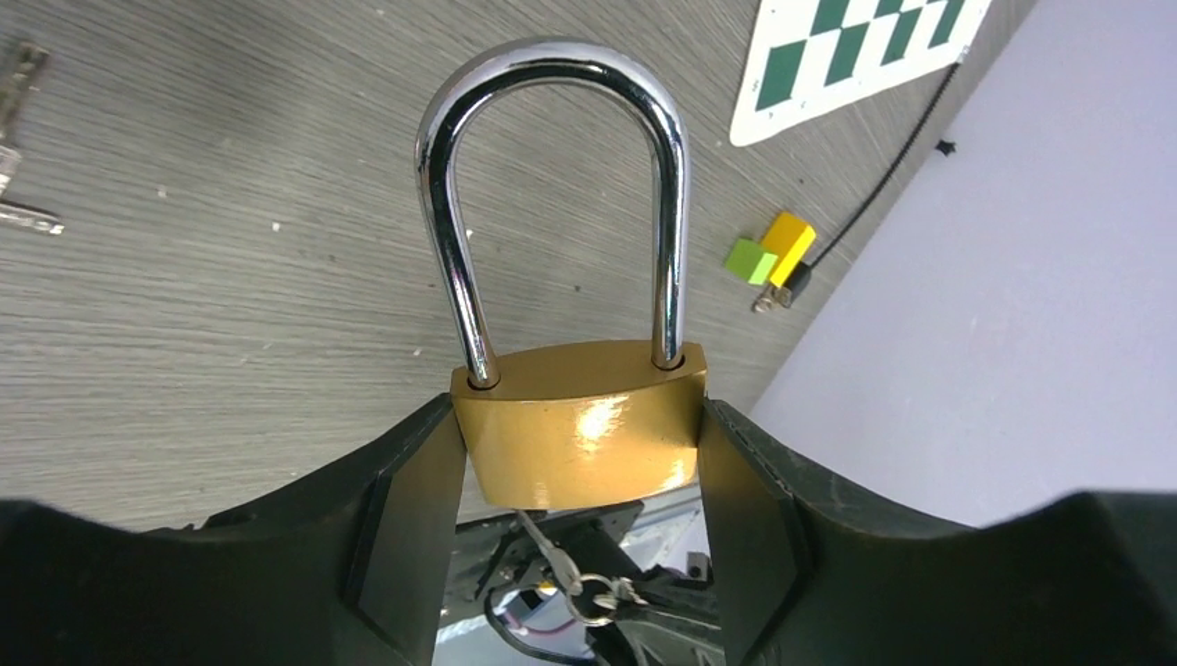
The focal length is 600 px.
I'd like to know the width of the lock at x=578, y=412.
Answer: 49 mm.
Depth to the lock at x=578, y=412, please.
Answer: 136 mm.
